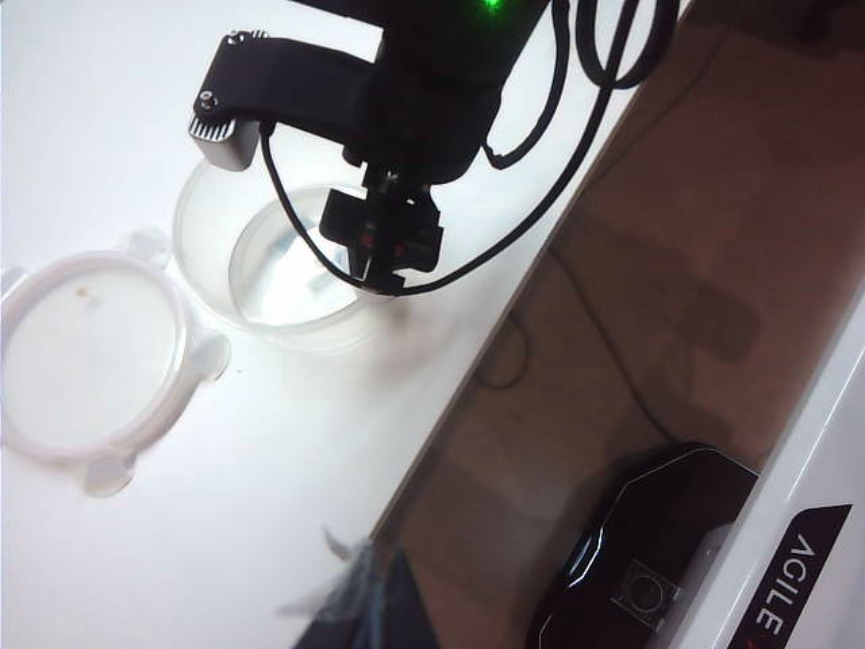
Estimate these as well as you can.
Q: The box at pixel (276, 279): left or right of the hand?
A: Left.
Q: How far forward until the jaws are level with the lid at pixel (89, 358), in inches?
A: Roughly 12.5 inches.
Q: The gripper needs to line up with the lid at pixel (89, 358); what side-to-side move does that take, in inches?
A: 10.0 inches to the left.
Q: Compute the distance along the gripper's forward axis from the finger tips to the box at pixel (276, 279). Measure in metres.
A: Roughly 0.357 metres.
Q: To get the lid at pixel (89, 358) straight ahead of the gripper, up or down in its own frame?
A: Down.
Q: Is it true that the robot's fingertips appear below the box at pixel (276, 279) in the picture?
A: Yes.
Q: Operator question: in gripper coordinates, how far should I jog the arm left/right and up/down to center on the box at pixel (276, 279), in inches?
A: 4.8 inches to the left and 4.5 inches down.
